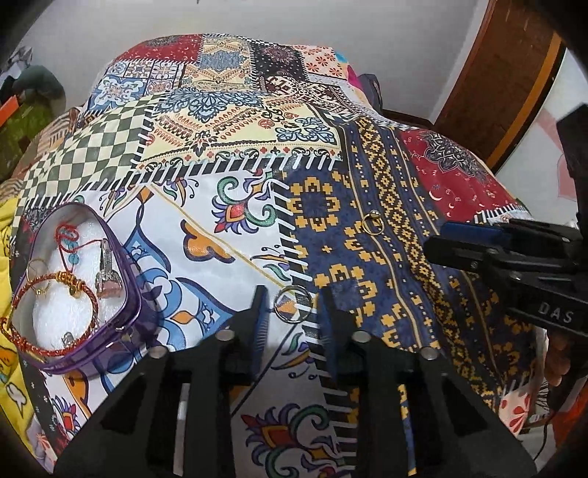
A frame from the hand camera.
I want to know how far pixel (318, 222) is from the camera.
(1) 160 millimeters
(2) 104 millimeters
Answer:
1
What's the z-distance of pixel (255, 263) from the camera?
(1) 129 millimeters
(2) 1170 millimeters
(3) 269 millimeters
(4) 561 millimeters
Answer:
1
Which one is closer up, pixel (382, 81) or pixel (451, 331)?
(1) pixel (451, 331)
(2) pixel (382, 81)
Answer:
1
